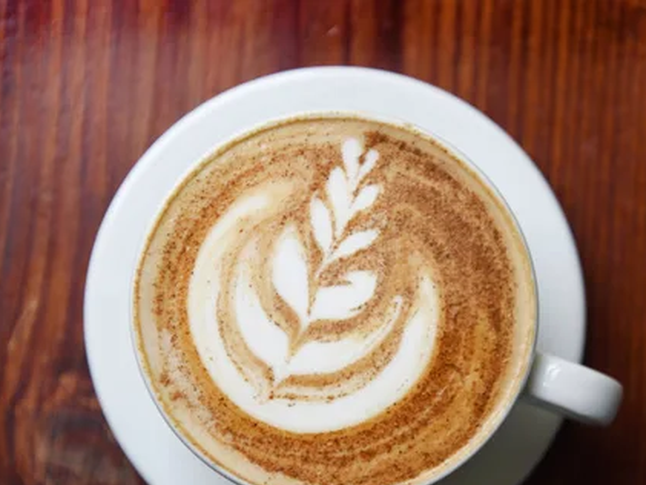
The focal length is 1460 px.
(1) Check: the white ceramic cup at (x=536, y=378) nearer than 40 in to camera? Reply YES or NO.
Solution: YES
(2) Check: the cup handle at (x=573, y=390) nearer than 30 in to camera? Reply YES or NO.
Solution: YES
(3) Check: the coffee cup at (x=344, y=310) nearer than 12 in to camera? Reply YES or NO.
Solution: NO
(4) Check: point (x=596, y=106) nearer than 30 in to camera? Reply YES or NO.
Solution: YES
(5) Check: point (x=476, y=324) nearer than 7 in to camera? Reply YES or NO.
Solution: NO
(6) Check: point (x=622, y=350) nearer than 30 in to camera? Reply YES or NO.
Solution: YES
